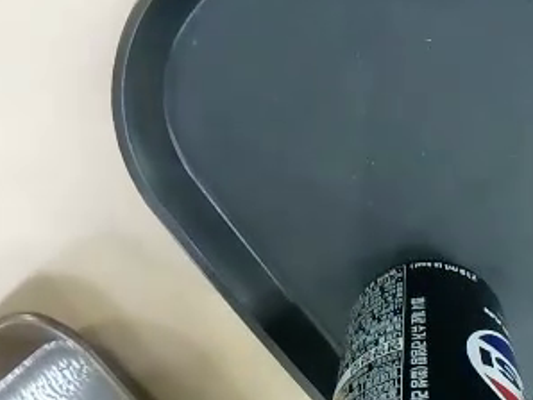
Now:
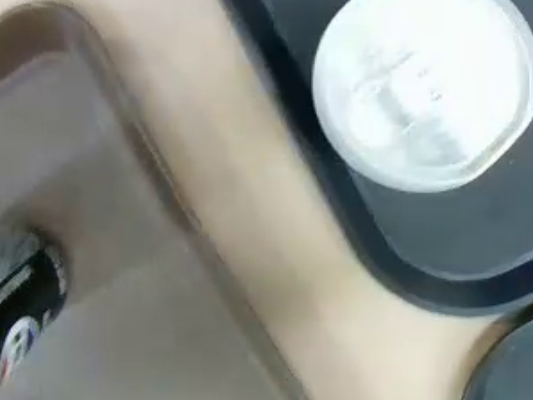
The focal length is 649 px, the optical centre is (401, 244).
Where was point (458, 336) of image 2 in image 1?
out of view
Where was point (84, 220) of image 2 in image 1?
out of view
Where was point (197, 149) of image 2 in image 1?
out of view
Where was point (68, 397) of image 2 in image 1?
out of view
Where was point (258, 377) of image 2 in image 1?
out of view
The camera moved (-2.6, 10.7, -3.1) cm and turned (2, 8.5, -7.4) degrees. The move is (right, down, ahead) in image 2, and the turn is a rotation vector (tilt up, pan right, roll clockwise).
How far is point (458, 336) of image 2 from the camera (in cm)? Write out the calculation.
In image 1: out of view, so can't triangulate
Depth ≈ 30.6 cm
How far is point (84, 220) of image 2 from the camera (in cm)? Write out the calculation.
In image 1: out of view, so can't triangulate
Depth ≈ 26.2 cm
